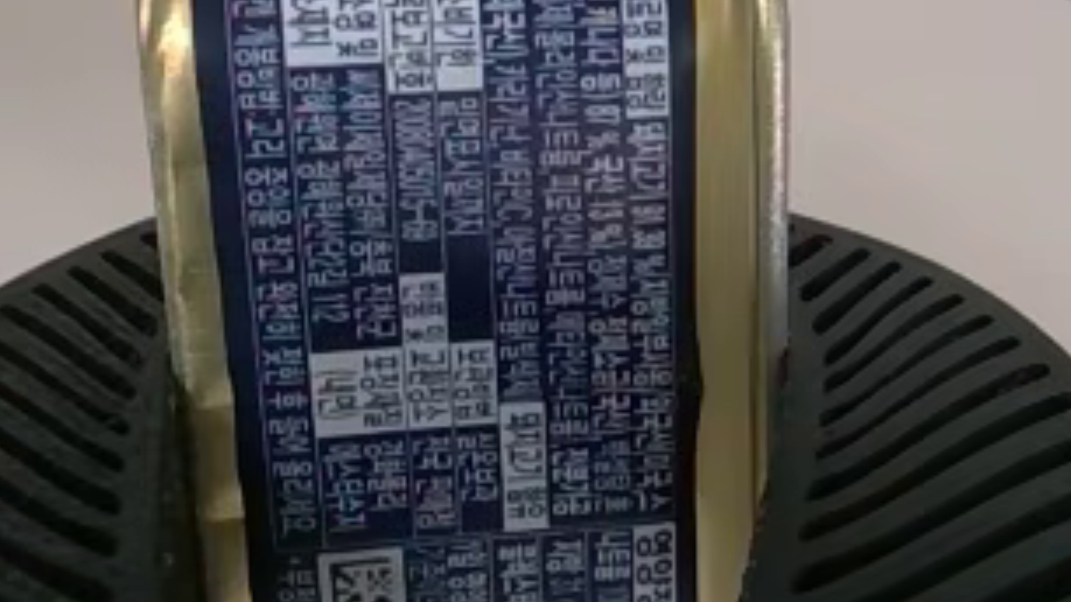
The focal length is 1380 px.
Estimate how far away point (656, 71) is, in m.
0.099
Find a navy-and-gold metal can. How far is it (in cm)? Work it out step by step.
Pixel: (456, 561)
Endpoints: (179, 374), (783, 320)
Span in pixels = √((783 − 179)² + (374 − 320)²) = 606 px
True span ≈ 4.5 cm
Distance from the camera = focal length × true span ÷ span in pixels = 1380 × 4.5 ÷ 606 = 10.2 cm
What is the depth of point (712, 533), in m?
0.107
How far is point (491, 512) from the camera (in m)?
0.104
